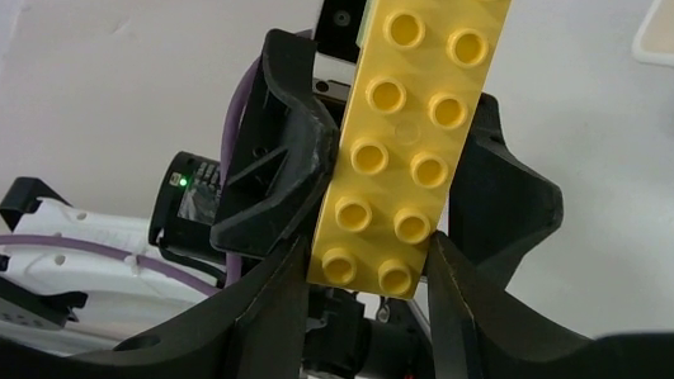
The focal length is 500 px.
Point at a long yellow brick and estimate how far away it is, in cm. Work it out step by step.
Position in the image: (415, 99)
Opposite edges: (349, 96), (467, 134)
Size in the image = sqrt((467 - 349)^2 + (134 - 96)^2) = 124 px
Actual size ≈ 3.2 cm
Depth = focal length * actual size / size in the image = 500 * 3.2 / 124 = 12.9 cm
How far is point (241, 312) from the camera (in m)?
0.09
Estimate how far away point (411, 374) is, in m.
0.53
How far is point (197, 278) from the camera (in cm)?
34.9
